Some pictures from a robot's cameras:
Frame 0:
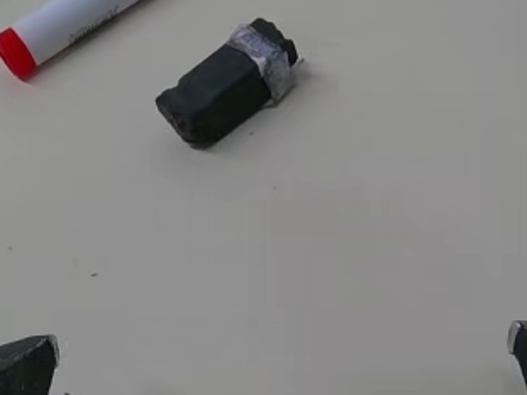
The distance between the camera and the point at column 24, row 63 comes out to 197 mm.
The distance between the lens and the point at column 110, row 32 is 208 mm.
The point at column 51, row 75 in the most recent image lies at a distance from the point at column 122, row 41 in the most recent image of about 24 mm.
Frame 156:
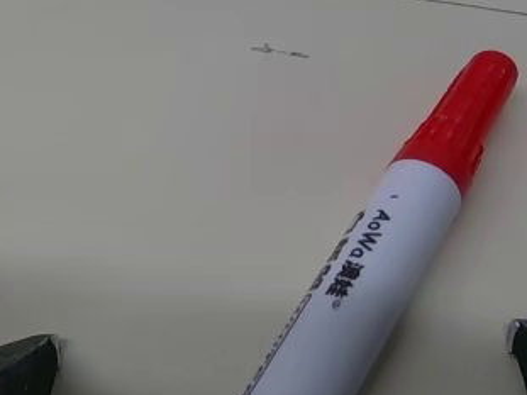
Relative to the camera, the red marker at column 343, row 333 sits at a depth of 92 mm.
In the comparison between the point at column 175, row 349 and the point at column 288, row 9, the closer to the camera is the point at column 175, row 349.
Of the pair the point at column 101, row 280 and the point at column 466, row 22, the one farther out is the point at column 466, row 22.
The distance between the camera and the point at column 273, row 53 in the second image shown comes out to 140 mm.
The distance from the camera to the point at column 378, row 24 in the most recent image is 143 mm.
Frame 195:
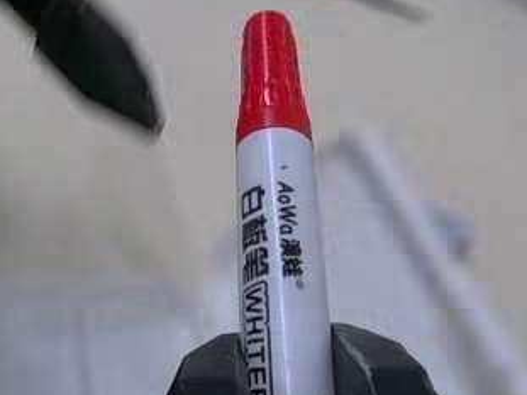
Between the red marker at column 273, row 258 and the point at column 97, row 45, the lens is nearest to the red marker at column 273, row 258.
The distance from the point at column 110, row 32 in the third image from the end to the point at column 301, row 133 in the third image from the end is 71 mm.
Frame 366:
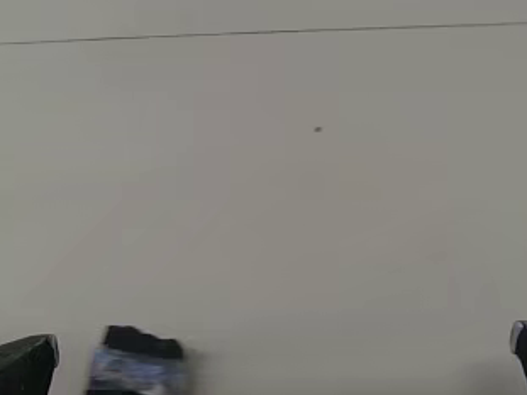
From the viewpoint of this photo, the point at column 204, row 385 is 117 mm away.
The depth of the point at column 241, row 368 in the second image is 99 mm.
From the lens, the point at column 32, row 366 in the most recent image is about 88 mm away.
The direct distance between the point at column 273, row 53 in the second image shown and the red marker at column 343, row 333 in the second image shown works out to 68 mm.
